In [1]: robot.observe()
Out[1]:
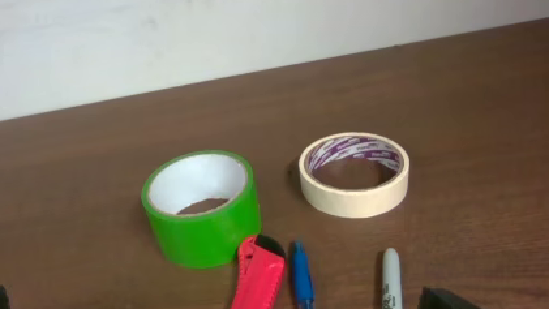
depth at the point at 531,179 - 37.2 centimeters
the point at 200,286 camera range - 30.9 centimeters
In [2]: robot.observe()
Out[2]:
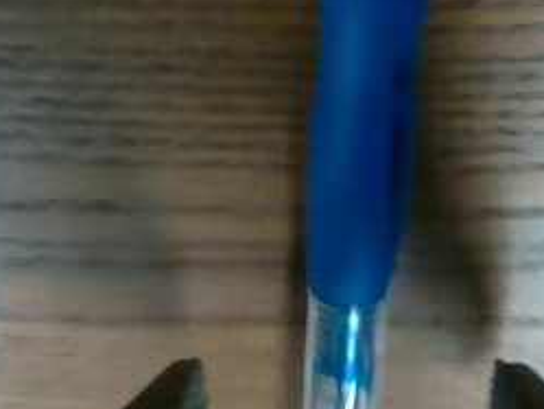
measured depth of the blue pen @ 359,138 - 7.7 centimeters
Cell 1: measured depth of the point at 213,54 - 60.0 centimeters
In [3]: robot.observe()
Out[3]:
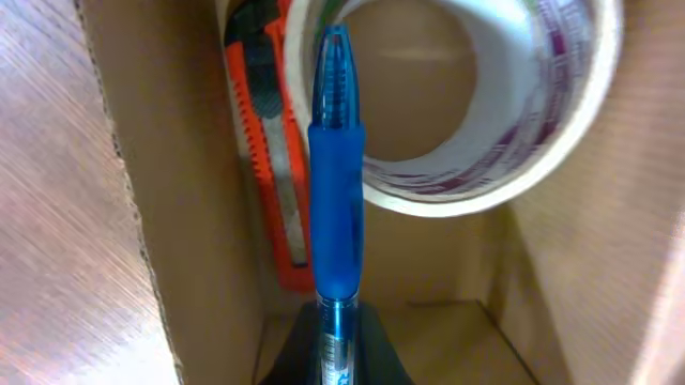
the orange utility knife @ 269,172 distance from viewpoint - 17.1 centimeters
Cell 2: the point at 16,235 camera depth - 10.6 centimeters
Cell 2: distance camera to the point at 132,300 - 10.9 centimeters
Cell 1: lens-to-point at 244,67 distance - 61.8 centimeters
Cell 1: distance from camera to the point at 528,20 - 64.7 centimeters
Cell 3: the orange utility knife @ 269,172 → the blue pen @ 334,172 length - 10.4 centimeters
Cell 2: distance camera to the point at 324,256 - 8.5 centimeters
